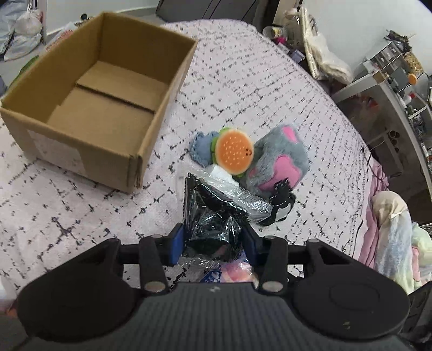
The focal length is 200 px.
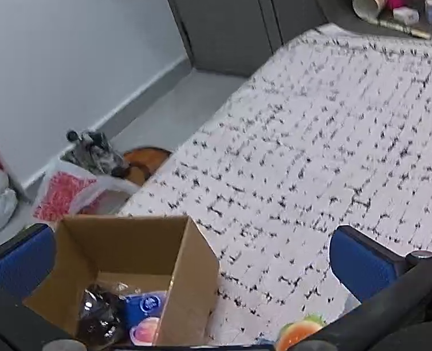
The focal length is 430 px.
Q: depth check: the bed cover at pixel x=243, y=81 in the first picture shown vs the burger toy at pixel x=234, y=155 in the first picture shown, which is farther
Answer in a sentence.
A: I think the bed cover.
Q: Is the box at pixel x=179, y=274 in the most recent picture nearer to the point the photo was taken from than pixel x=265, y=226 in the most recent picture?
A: Yes.
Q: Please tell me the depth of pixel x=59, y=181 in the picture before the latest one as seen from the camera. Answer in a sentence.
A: It's roughly 17.4 cm from the lens.
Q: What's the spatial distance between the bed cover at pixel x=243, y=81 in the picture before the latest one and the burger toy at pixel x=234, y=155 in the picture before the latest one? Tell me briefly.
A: Somewhere around 20.9 cm.
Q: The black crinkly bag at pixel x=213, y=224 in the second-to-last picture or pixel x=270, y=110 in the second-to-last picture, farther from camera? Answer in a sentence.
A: The farther one is pixel x=270, y=110 in the second-to-last picture.
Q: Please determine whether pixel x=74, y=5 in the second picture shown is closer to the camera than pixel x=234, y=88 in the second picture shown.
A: Yes.
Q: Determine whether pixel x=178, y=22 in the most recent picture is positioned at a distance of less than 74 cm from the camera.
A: No.
